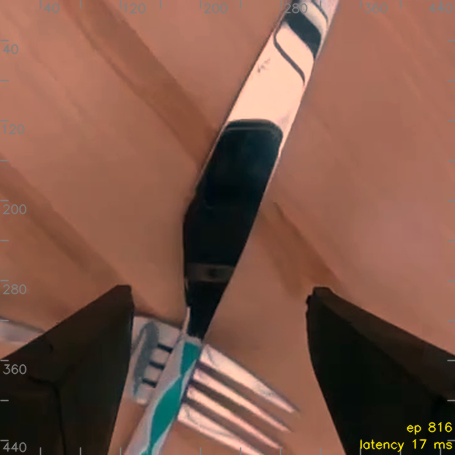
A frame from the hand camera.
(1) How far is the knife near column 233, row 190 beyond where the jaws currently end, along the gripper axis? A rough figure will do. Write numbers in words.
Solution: Eight millimetres
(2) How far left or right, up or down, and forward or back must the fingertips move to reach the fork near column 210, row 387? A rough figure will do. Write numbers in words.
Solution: Left: two millimetres, down: thirty-three millimetres and forward: four millimetres
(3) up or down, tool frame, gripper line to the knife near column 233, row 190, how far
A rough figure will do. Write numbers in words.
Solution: Up: twenty-eight millimetres
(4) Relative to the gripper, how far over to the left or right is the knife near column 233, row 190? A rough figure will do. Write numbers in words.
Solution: Right: three millimetres
